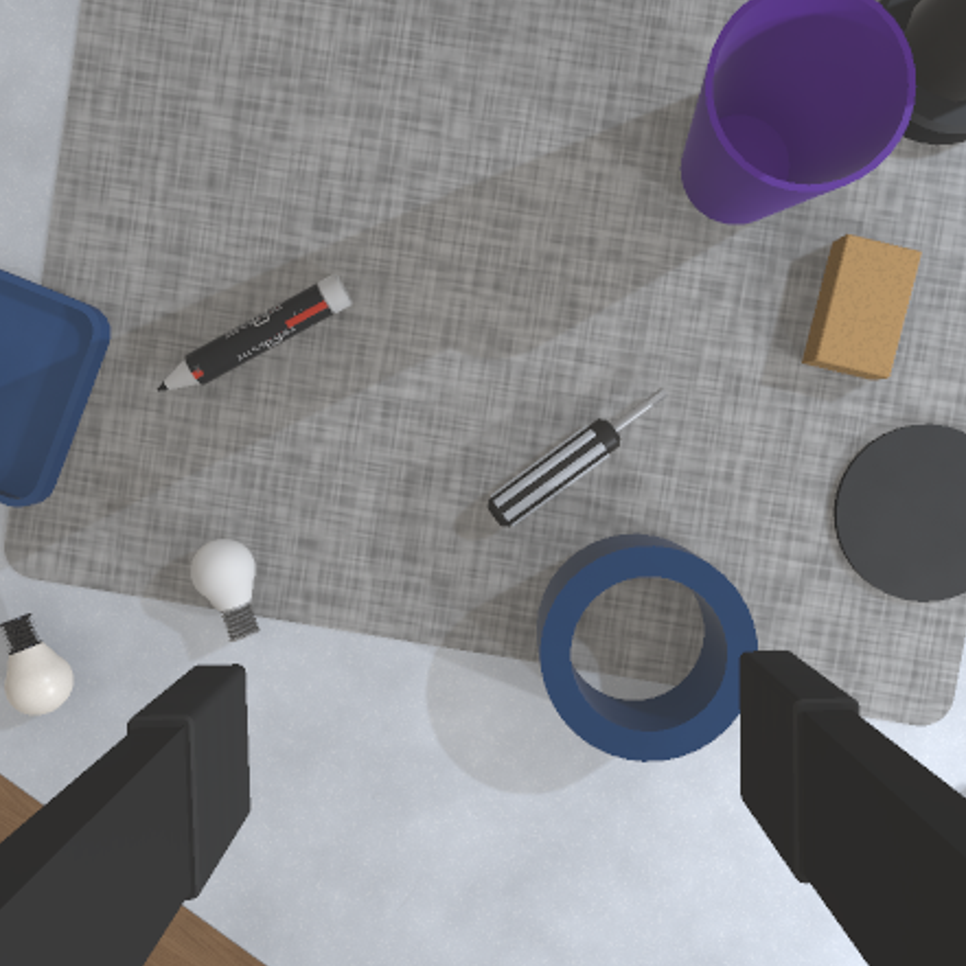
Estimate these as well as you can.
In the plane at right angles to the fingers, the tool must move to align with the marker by 11.9 cm left and 10.1 cm up.
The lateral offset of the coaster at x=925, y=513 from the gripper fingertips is 23.2 cm right.
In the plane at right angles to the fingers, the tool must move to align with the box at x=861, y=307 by 18.9 cm right and 11.3 cm up.
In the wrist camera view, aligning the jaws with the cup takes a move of 15.0 cm right and 21.2 cm up.
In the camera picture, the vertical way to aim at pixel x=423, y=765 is down.
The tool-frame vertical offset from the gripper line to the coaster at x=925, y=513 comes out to 0.6 cm up.
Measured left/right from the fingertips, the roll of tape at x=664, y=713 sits 9.0 cm right.
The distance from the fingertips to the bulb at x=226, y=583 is 31.7 cm.
